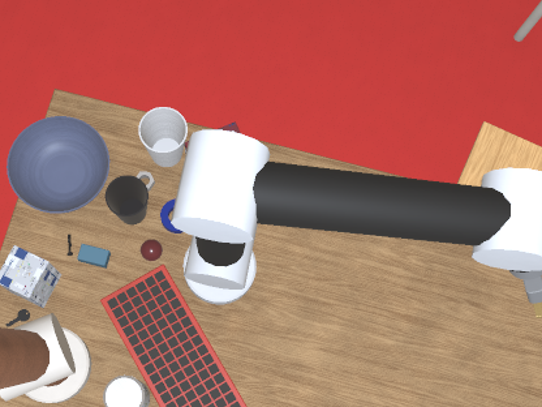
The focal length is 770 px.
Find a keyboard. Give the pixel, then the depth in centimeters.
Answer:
[175, 356], 132.2 centimeters

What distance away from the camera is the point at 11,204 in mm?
2075

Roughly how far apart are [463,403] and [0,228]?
1313 mm

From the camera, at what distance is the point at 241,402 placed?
1.310 meters

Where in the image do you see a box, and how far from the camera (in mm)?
[28, 277], 1238 mm

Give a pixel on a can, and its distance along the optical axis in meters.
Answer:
[125,397], 1.193 meters

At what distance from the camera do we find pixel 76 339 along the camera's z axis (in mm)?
1296

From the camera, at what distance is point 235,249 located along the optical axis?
1089mm

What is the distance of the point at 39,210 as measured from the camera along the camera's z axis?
4.367 ft

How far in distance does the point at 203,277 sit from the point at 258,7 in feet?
4.289

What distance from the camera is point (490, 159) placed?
118.1 cm

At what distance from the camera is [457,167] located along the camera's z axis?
2206mm

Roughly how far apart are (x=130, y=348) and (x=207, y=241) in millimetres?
383

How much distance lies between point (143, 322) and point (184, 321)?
0.233 ft

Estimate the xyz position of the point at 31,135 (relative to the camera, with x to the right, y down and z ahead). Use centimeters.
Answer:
(-43.7, -12.5, 138.7)

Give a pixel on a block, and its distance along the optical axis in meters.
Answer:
(94,256), 1.347 meters

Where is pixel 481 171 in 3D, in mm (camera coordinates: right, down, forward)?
(316, -47, 1175)

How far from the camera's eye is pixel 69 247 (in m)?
1.368
